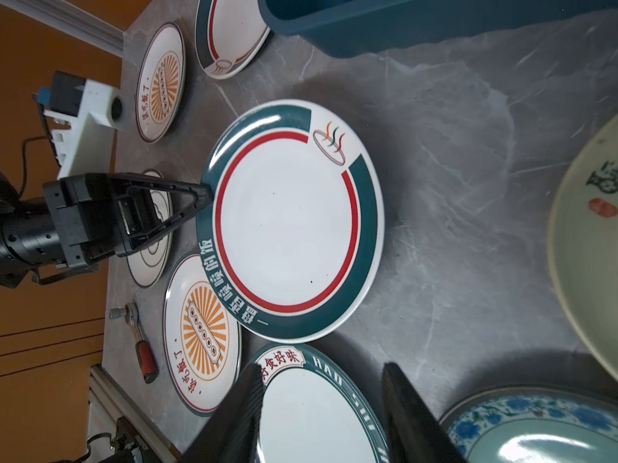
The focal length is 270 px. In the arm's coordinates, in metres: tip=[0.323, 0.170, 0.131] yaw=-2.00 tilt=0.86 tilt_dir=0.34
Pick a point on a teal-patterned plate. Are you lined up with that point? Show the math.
Teal-patterned plate: pixel (521, 429)
Going straight down, the gripper lands at: (427, 314)
Gap right in the image ≈ 0.050 m
Gap up in the image ≈ -0.051 m
Image right, in the arm's axes = (cos(yaw), sin(yaw)) = (cos(-2.00), sin(-2.00)) = (-0.416, -0.909)
Image up, in the arm's axes = (-sin(yaw), cos(yaw)) = (0.909, -0.416)
Move = gap right · image right + gap up · image up = 0.050 · (-0.416, -0.909) + (-0.051) · (0.909, -0.416) = (-0.067, -0.024) m
New position = tip + move = (0.323, 0.170) + (-0.067, -0.024) = (0.256, 0.146) m
Length of the move = √((-0.067)² + (-0.024)²) = 0.071 m
Lined up (within 0.02 m)? 0.071 ≥ 0.02, so no
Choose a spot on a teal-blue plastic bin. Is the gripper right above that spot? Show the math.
Teal-blue plastic bin: pixel (350, 20)
Going straight down, the gripper lands at: (427, 314)
Gap right in the image ≈ -0.014 m
Gap up in the image ≈ 0.164 m
Image right, in the arm's axes = (cos(yaw), sin(yaw)) = (cos(-2.00), sin(-2.00)) = (-0.416, -0.909)
Image up, in the arm's axes = (-sin(yaw), cos(yaw)) = (0.909, -0.416)
Move = gap right · image right + gap up · image up = -0.014 · (-0.416, -0.909) + 0.164 · (0.909, -0.416) = (0.155, -0.055) m
New position = tip + move = (0.323, 0.170) + (0.155, -0.055) = (0.478, 0.115) m
Length of the move = √(0.155² + (-0.055)²) = 0.164 m
Lined up (within 0.02 m)? 0.164 ≥ 0.02, so no
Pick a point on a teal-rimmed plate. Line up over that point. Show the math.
Teal-rimmed plate: pixel (290, 229)
Going straight down, the gripper lands at: (427, 314)
Gap right in the image ≈ -0.103 m
Gap up in the image ≈ 0.059 m
Image right, in the arm's axes = (cos(yaw), sin(yaw)) = (cos(-2.00), sin(-2.00)) = (-0.416, -0.909)
Image up, in the arm's axes = (-sin(yaw), cos(yaw)) = (0.909, -0.416)
Move = gap right · image right + gap up · image up = -0.103 · (-0.416, -0.909) + 0.059 · (0.909, -0.416) = (0.096, 0.069) m
New position = tip + move = (0.323, 0.170) + (0.096, 0.069) = (0.419, 0.239) m
Length of the move = √(0.096² + 0.069²) = 0.118 m
Already lined up (within 0.02 m)? 0.118 ≥ 0.02, so no
